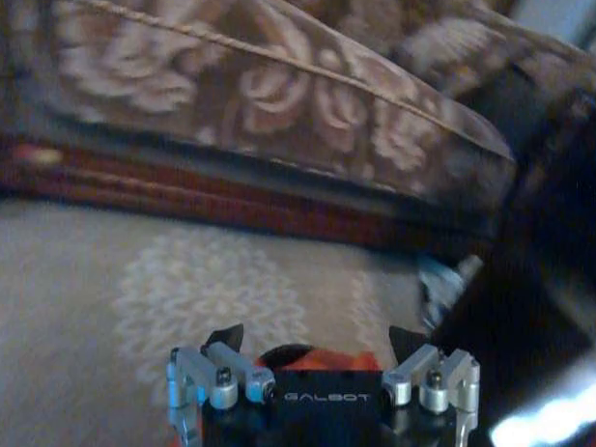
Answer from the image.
How far off is the spot at pixel (x=432, y=60) from whoever took this picture (m)?
Answer:
1.244
Which is nearer to the camera, would you say: the spot at pixel (x=167, y=184) or the spot at pixel (x=240, y=100)?
Answer:
spot at pixel (x=240, y=100)
Can you tell how far the spot at pixel (x=296, y=64) is from the camera (m)?
Answer:
0.637
